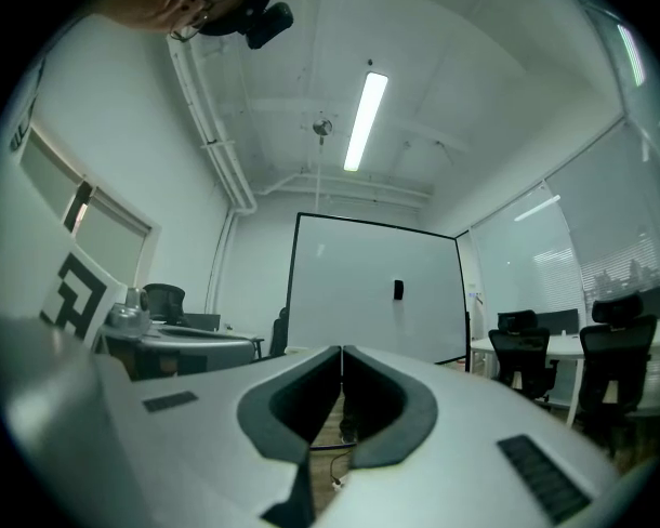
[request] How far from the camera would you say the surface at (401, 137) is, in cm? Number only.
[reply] 193.1
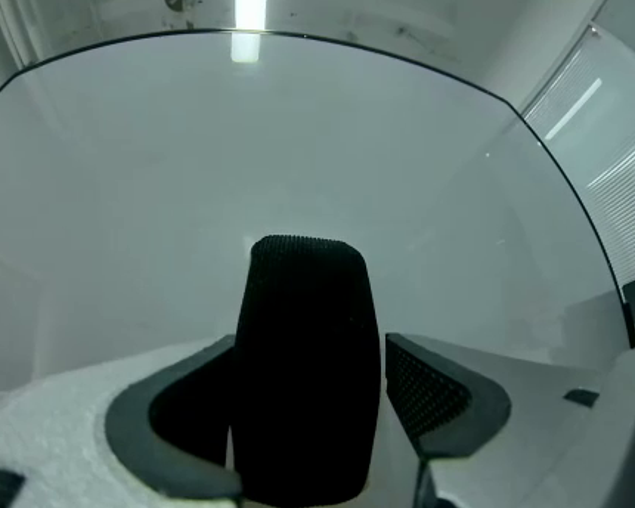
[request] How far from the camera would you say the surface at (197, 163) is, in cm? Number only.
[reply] 13.1
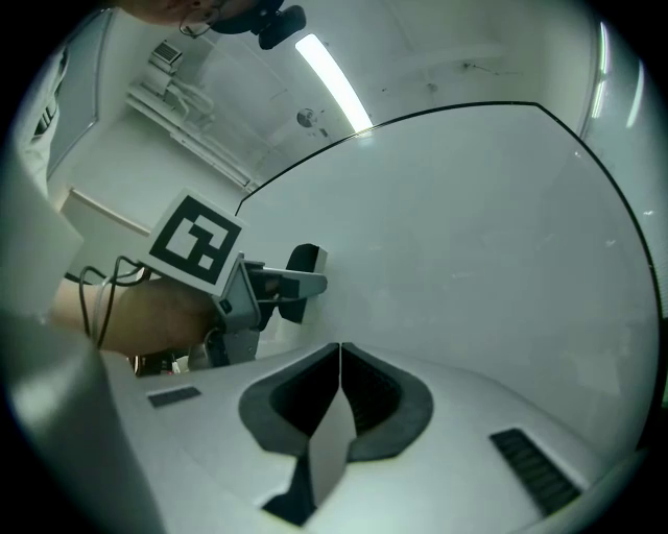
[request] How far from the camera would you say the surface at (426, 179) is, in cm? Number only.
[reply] 22.0
